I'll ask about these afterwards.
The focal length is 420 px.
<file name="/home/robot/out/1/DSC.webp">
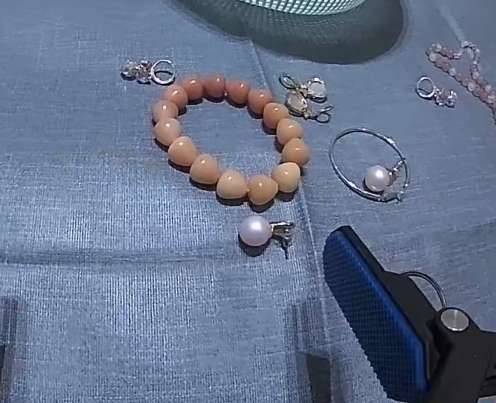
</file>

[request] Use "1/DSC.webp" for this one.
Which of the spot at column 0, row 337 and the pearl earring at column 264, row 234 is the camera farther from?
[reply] The pearl earring at column 264, row 234 is the more distant one.
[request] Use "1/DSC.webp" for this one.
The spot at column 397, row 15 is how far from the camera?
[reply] The depth is 29.0 centimetres.
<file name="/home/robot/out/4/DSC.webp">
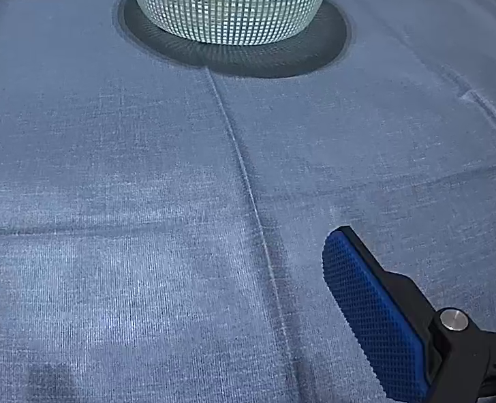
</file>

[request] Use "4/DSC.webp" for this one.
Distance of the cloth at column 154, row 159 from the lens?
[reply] The cloth at column 154, row 159 sits about 22.7 centimetres away.
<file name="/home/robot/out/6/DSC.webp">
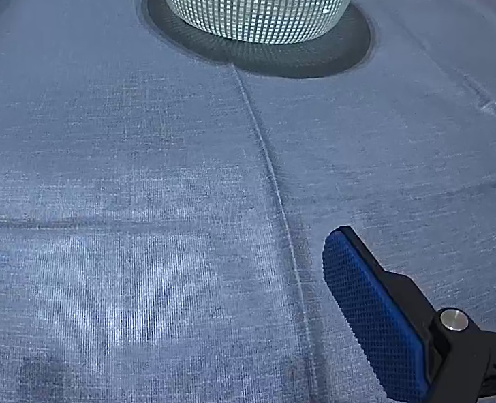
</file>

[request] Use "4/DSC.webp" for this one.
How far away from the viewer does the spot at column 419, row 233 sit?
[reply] Approximately 21.5 centimetres.
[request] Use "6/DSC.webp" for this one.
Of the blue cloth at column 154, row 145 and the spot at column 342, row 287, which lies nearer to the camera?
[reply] It looks like the spot at column 342, row 287 is nearer.
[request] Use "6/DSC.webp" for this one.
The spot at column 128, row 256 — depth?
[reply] Estimated at 18.4 centimetres.
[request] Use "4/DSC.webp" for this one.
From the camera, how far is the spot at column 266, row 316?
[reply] 18.1 centimetres or so.
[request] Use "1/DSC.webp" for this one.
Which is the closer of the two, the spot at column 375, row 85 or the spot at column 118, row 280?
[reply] Looks like the spot at column 118, row 280.
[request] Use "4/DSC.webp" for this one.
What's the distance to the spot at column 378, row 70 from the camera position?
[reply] Maybe 31.3 centimetres.
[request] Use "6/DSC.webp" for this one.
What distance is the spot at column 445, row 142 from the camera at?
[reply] I'd say 26.2 centimetres.
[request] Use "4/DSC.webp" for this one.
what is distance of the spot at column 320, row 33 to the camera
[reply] About 34.4 centimetres.
